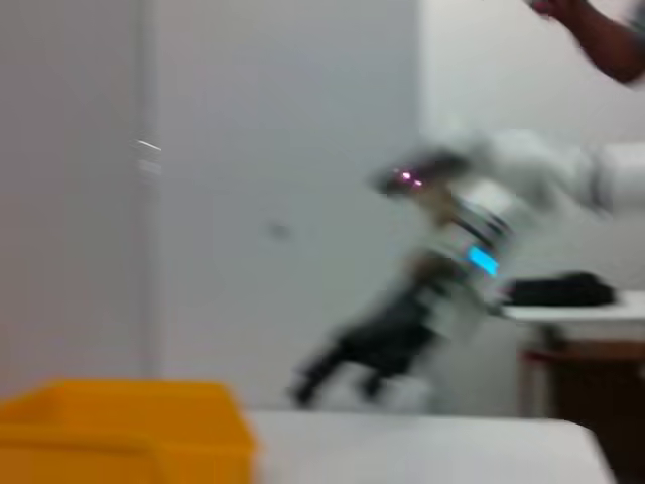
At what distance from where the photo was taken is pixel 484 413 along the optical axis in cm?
275.9

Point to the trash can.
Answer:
[121,429]

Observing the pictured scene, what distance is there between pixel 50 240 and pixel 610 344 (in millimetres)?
2393

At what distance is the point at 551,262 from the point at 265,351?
6.860ft

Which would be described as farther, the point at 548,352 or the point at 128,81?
the point at 548,352

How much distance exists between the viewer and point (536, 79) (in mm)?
2634

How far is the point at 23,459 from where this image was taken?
1.594 feet

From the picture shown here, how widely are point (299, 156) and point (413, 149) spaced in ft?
0.53

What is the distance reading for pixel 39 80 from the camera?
71.1 centimetres

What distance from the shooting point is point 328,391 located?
34.42 inches

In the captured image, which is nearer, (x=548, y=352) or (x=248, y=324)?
(x=248, y=324)

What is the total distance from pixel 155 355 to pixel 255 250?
22.7 cm

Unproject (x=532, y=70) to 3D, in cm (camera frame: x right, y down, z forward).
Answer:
(92.0, -74.4, 263.3)

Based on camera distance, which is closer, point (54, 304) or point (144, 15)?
point (54, 304)

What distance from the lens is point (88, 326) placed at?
2.572 ft

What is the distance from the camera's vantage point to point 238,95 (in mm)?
896

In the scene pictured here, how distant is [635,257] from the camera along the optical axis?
2.61 metres

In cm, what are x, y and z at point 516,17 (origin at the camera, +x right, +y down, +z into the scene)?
(85.0, -96.5, 262.9)
